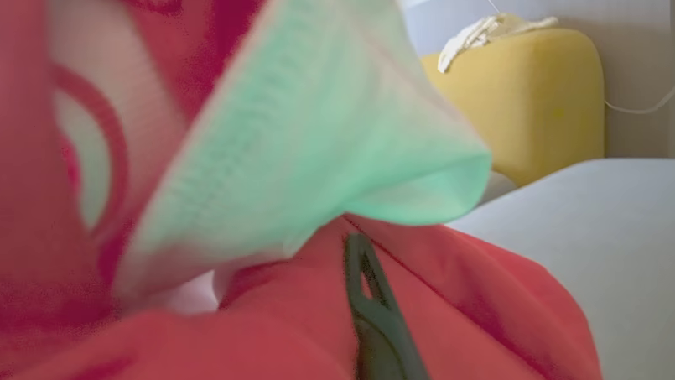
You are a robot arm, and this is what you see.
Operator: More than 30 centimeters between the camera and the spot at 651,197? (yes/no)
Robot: Yes
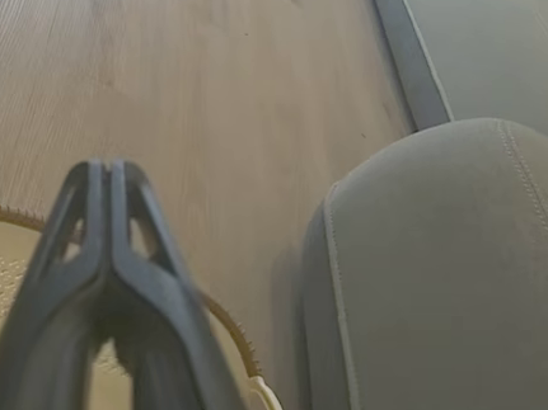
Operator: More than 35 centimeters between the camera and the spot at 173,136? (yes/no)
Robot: Yes
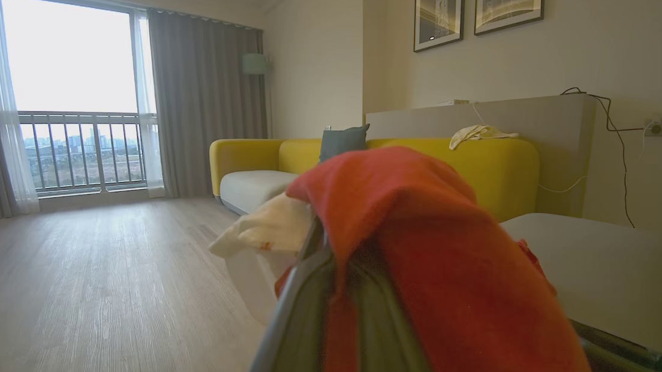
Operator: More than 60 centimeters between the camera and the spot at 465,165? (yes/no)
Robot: Yes
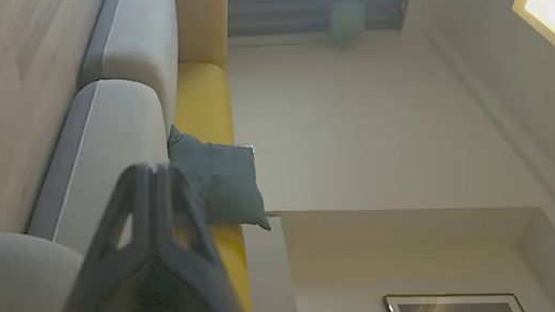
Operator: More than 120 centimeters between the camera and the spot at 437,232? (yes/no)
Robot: Yes
